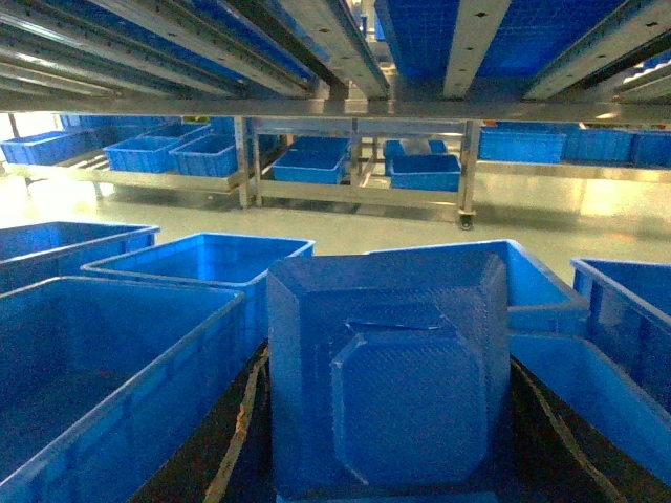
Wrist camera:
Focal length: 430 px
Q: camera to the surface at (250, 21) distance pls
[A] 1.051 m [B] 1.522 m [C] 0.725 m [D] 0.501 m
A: D
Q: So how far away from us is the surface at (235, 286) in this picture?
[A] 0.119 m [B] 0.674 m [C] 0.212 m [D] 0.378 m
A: B
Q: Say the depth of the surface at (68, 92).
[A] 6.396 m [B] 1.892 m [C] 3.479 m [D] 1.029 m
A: D
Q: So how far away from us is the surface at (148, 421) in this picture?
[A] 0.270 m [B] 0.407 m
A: B
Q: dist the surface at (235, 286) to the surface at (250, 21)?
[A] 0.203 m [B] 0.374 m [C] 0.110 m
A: B
